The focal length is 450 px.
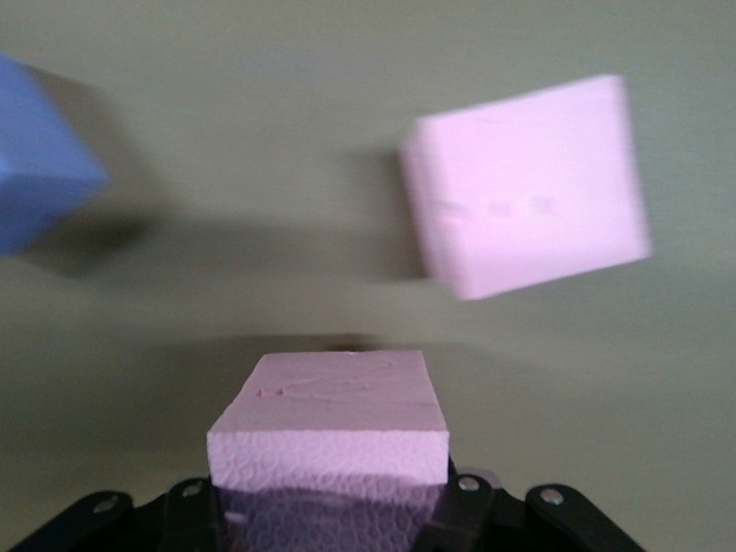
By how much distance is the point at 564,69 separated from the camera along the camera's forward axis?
0.624 ft

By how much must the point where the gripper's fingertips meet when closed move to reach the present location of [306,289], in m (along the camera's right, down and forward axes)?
(-0.018, -0.055, 0.037)

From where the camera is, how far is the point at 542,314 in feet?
0.68

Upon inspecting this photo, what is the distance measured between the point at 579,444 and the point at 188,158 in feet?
0.74

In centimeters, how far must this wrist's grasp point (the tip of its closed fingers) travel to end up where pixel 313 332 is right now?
5.5

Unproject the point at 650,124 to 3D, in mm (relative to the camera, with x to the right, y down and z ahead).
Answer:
(123, -68, 195)

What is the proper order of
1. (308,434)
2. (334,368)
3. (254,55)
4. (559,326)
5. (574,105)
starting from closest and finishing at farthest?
(308,434), (574,105), (334,368), (254,55), (559,326)

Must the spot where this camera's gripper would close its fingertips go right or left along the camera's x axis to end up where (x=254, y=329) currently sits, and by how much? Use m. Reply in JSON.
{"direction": "left", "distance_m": 0.042}

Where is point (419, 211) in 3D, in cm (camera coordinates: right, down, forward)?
(2.1, -2.9, 19.5)

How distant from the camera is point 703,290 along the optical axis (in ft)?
0.68

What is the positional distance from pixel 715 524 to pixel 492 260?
20.6 cm

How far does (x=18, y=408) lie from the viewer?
0.21 meters

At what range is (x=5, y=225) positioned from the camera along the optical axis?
0.17 metres

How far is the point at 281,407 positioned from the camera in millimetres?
121

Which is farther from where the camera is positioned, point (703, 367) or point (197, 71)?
point (703, 367)

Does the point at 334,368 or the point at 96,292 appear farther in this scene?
the point at 96,292

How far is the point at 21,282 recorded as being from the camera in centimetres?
19.8

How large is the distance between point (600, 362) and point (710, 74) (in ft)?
0.45

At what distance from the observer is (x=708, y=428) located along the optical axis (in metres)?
0.22

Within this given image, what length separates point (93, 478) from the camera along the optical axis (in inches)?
8.34

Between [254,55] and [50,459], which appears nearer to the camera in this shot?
[254,55]

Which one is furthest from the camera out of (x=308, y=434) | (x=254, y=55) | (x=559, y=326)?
(x=559, y=326)

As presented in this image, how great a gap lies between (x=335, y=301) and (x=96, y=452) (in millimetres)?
136

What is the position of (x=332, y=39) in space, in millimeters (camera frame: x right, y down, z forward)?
(-16, -100, 185)

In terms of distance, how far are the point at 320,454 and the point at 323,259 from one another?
10.5 cm

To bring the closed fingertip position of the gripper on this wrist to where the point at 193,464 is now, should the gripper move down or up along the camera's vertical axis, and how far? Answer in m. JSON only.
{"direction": "down", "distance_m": 0.030}

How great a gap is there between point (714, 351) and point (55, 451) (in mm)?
318
